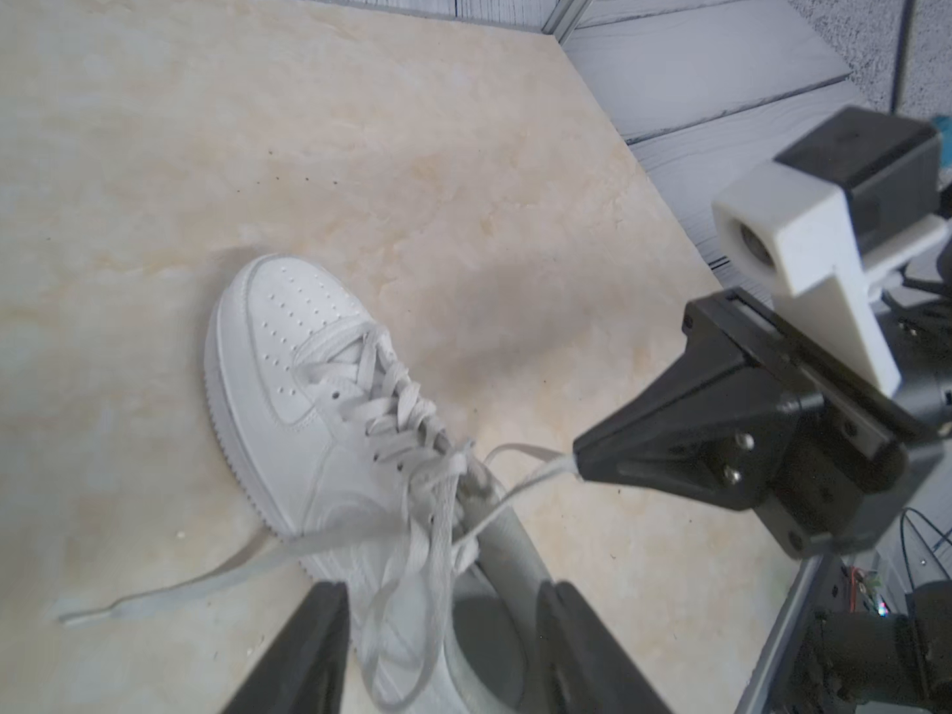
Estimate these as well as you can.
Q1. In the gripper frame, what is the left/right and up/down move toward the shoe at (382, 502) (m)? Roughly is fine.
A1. Left: 0.02m / down: 0.06m.

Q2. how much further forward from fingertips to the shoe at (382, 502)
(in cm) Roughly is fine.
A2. 8cm.

